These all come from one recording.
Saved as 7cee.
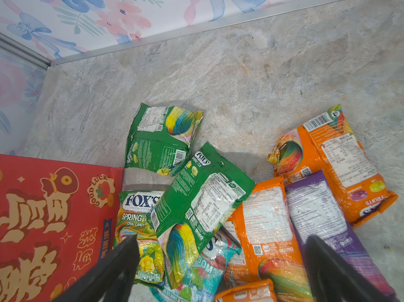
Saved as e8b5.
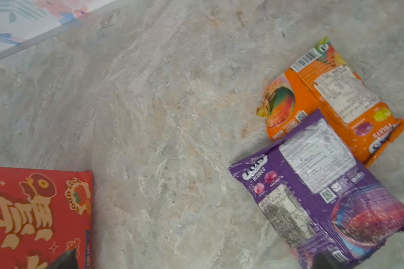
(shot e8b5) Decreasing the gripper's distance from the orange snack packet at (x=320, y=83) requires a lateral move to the right.
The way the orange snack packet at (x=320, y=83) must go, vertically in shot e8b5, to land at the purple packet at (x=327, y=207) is down.
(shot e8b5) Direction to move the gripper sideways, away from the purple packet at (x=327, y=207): left.
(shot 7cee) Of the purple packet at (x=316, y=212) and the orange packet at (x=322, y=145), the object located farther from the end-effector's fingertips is the orange packet.
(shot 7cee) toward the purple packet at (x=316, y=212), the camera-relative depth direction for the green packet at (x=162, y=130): closer
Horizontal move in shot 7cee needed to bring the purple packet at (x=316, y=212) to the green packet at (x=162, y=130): left.
